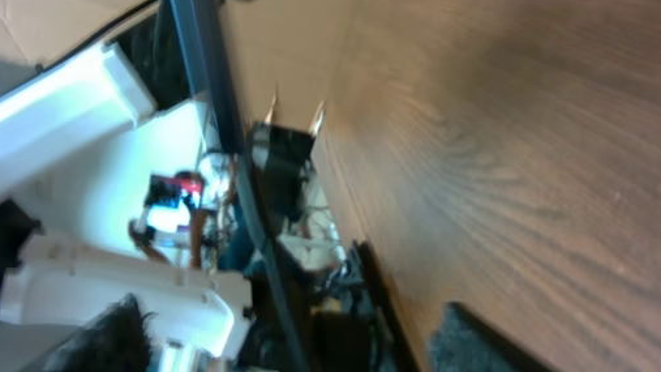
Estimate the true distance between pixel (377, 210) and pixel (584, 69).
12.2 inches
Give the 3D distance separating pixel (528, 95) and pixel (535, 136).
1.4 inches
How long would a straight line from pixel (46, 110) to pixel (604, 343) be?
14.5 inches
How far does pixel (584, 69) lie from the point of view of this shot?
11.6 inches
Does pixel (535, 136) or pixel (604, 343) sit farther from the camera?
pixel (535, 136)
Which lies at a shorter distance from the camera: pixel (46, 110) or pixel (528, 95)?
pixel (46, 110)
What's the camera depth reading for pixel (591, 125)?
11.1 inches
